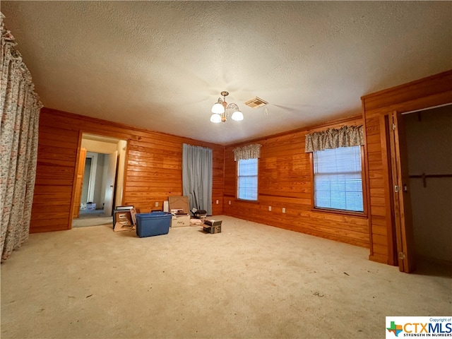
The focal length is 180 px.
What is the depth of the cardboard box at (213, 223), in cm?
362.3
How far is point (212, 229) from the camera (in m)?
3.598
